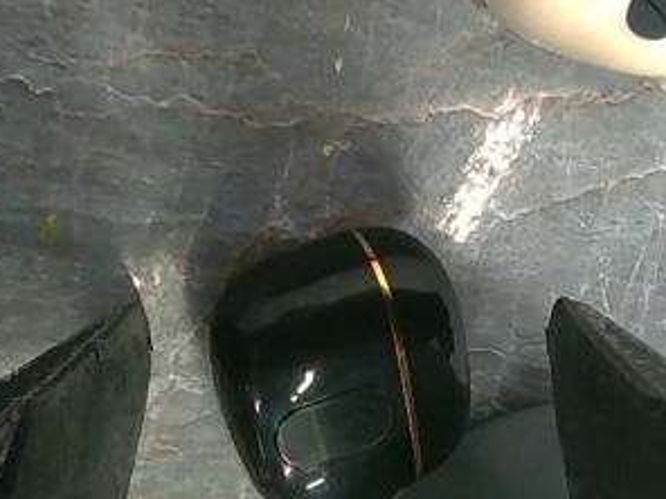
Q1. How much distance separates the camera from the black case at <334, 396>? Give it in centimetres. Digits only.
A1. 14.6

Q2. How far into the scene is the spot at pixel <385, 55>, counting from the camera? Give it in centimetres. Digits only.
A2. 14.7

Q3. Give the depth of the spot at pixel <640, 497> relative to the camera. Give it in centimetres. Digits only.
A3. 10.2

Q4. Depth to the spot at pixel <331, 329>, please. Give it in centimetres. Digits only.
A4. 14.2

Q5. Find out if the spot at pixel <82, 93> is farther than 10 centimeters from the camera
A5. yes

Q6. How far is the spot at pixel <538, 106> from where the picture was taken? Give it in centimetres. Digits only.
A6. 16.3

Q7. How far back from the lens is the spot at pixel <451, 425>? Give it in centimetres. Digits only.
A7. 16.0

